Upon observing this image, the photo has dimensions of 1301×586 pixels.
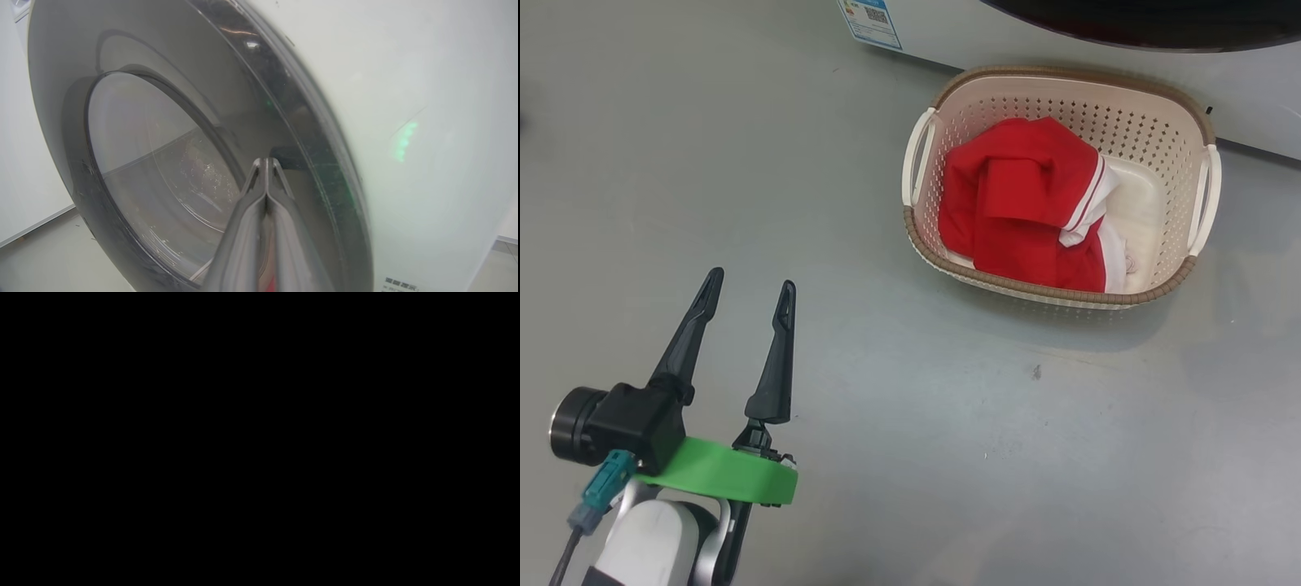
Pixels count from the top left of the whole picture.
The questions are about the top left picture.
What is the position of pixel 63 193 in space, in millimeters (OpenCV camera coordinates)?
(-798, 142, 781)

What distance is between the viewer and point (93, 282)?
0.580 meters

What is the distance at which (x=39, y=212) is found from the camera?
0.720 metres

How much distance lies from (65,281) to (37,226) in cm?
32.0

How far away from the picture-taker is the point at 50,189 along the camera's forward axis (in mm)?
741

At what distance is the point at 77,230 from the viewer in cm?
79.3

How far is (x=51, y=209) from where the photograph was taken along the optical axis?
75.5 centimetres

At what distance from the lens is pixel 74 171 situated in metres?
0.280

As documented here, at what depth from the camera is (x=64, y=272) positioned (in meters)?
0.610

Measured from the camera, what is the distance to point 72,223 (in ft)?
2.713

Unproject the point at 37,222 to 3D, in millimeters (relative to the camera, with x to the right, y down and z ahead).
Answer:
(-849, 243, 716)

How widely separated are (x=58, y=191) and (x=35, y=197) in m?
0.071
